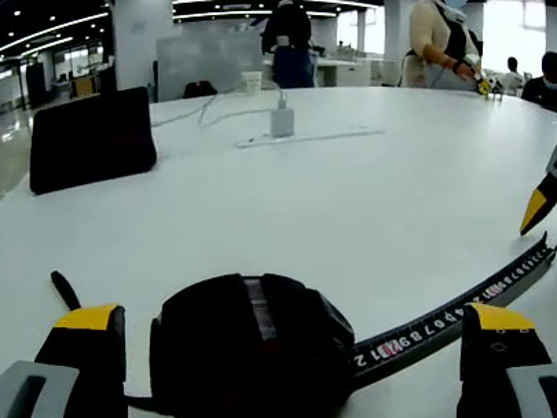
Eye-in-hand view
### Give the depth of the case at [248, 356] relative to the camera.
It's 0.083 meters away.

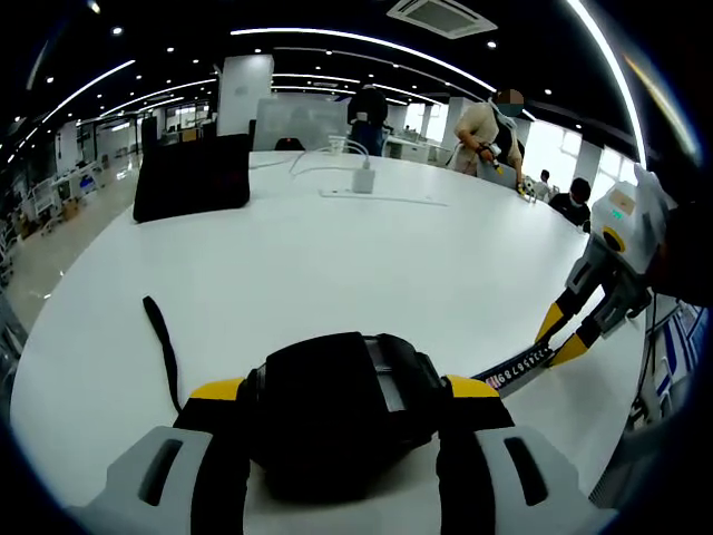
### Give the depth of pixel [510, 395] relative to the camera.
It's 0.149 meters away.

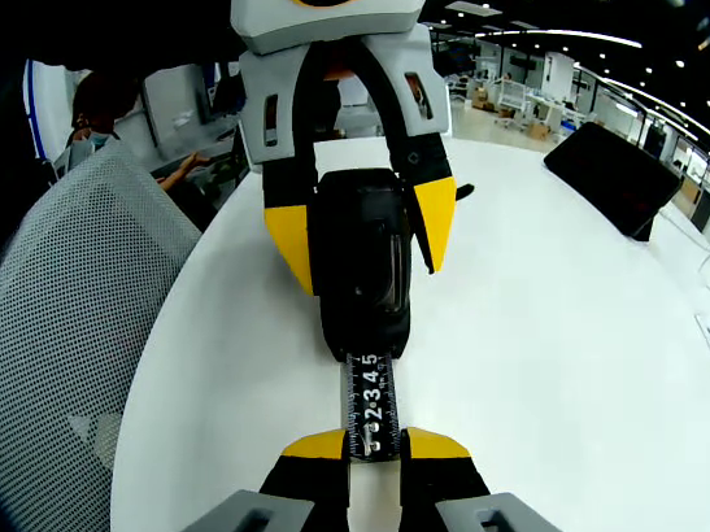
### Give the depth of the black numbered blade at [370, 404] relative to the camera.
It's 0.117 meters away.

